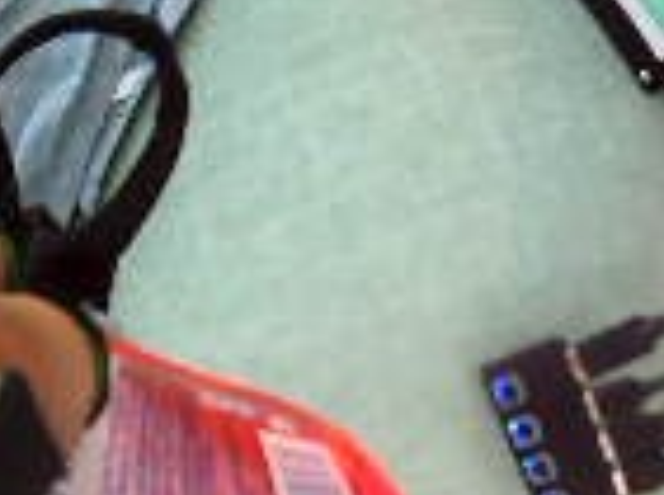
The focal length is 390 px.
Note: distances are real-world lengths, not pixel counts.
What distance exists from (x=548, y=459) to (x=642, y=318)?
0.067m

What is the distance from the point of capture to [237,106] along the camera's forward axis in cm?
18.2

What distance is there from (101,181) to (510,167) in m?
0.208

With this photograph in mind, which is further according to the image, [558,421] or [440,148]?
[440,148]

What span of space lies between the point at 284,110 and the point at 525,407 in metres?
0.166

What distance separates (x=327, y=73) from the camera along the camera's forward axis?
0.572 feet

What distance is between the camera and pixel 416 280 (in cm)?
16.2

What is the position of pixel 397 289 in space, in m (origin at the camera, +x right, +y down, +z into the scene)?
(0.028, 0.018, 0.163)

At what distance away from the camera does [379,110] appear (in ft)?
0.554

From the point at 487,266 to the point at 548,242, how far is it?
31mm

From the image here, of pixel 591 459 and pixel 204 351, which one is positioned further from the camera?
pixel 204 351

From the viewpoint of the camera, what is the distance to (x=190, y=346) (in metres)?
0.181

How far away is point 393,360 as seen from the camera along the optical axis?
0.162m

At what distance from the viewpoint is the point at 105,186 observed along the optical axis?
197 millimetres

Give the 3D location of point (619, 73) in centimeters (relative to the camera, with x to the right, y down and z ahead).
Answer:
(13.7, -9.8, 14.8)

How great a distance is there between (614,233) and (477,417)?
10.8cm

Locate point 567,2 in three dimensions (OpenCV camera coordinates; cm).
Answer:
(11.2, -13.9, 15.5)

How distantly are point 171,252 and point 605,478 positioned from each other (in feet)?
0.705

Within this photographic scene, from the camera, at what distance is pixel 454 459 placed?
0.503ft

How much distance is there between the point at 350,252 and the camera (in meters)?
0.168

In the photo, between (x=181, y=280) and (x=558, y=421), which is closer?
(x=558, y=421)
